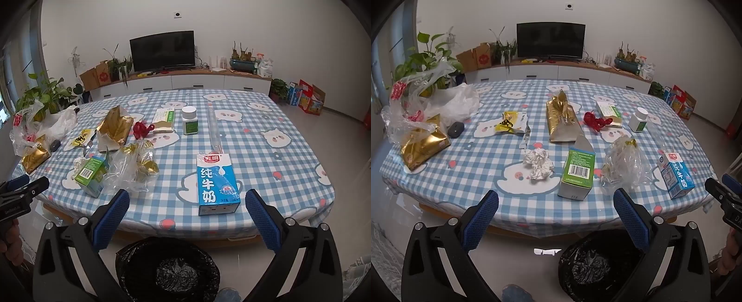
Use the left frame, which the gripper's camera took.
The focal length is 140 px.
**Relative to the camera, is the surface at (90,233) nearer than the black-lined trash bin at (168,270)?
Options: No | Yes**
Yes

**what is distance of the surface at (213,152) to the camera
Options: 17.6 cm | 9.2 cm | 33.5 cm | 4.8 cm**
33.5 cm

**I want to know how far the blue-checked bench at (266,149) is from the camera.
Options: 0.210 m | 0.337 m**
0.337 m

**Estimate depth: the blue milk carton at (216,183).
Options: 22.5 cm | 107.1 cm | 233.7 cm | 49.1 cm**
22.5 cm

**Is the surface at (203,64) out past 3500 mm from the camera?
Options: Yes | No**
No

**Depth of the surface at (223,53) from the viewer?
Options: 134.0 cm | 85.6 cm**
134.0 cm

